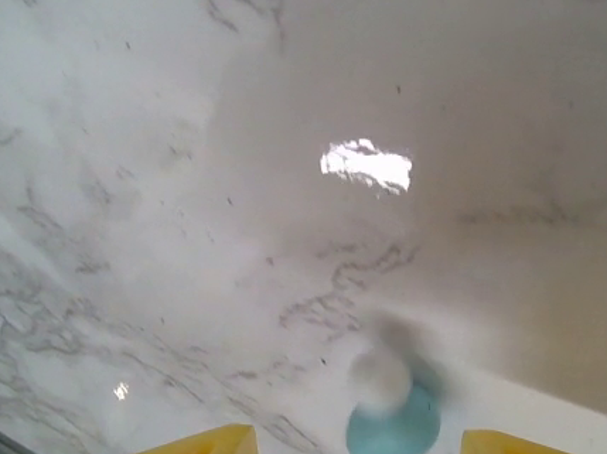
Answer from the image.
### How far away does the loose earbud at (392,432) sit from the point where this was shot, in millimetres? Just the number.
112

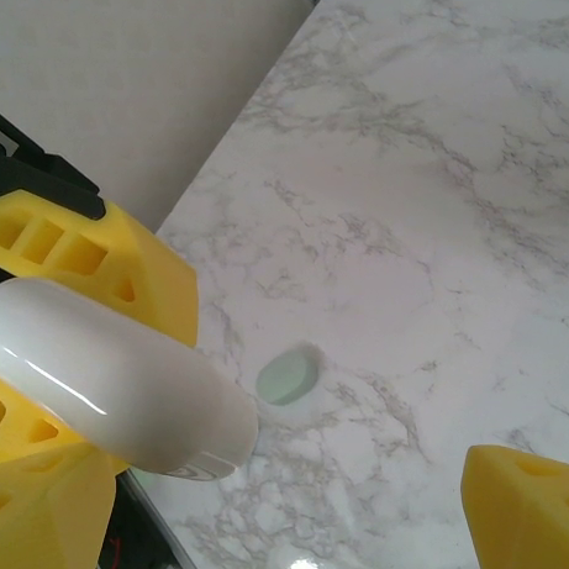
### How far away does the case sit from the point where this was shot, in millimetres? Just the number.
81

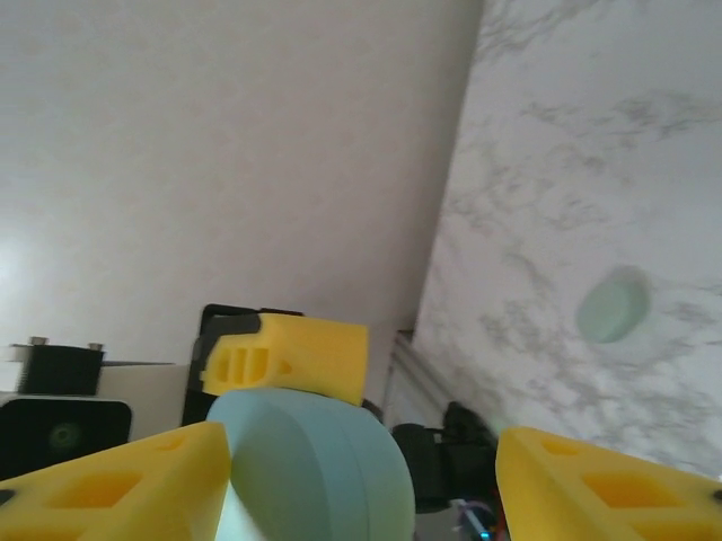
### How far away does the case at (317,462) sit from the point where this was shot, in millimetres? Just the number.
78

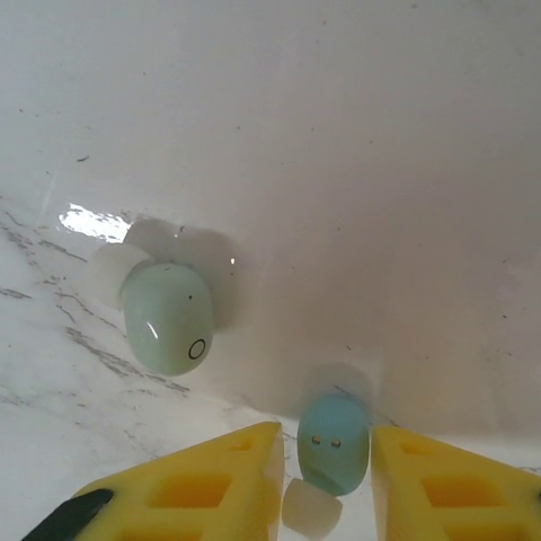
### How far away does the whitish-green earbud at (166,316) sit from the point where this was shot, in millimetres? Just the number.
77

